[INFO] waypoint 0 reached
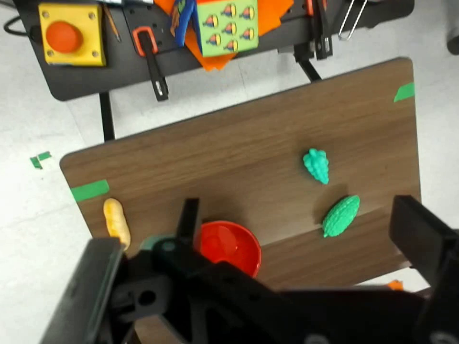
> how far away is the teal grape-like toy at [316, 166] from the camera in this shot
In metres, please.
Maybe 0.611 m.
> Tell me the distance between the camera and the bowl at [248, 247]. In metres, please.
0.657 m, roughly.
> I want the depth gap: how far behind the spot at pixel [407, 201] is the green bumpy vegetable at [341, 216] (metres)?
Roughly 0.529 m.
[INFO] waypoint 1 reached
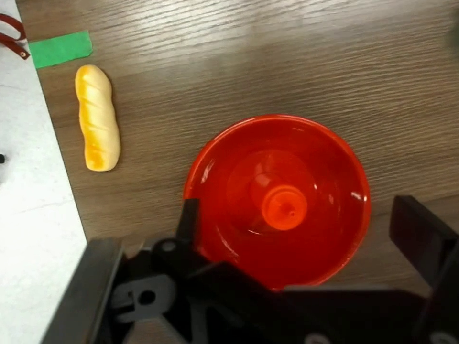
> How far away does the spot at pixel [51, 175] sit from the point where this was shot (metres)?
1.101 m from the camera.
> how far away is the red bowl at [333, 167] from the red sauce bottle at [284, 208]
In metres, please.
About 0.080 m, straight-line.
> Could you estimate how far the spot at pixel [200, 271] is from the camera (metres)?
It's roughly 0.096 m from the lens.
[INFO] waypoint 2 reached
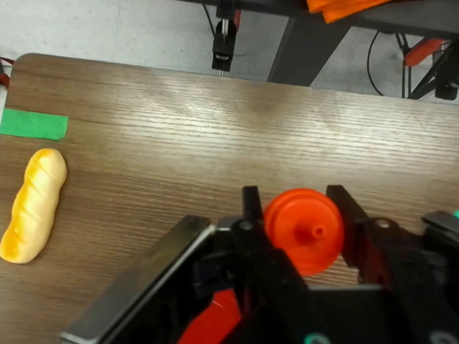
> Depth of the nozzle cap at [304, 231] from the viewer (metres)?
The camera is 0.125 m from the nozzle cap at [304, 231].
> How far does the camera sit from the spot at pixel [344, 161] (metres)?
I'd say 0.336 m.
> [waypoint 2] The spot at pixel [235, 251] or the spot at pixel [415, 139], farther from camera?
The spot at pixel [415, 139], by depth.
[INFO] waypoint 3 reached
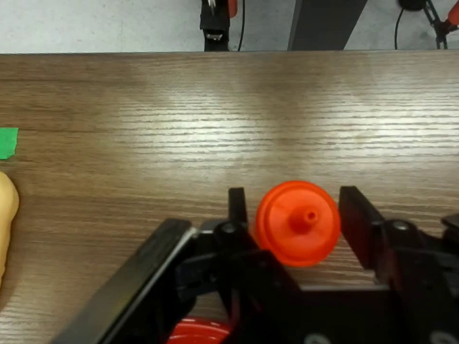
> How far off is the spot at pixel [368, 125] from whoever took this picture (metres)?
It's 0.245 m away.
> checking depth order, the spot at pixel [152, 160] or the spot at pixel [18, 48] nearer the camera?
The spot at pixel [152, 160] is the nearer one.
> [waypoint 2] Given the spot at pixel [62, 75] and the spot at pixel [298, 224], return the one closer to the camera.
Should be the spot at pixel [298, 224].
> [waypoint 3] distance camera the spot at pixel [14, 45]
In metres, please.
It's roughly 1.058 m from the lens.
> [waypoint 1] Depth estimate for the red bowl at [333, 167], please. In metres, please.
Estimated at 0.323 m.
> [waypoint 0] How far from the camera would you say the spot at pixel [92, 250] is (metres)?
Roughly 0.111 m.
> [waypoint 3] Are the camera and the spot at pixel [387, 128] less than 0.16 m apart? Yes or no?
No.
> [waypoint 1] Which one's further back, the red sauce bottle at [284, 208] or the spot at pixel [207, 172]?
The spot at pixel [207, 172], I'd say.
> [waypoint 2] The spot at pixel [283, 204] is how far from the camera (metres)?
About 0.142 m from the camera.
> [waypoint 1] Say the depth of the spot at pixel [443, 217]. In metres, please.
Looks like 0.358 m.
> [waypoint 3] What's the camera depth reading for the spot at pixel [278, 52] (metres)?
The spot at pixel [278, 52] sits about 0.253 m away.
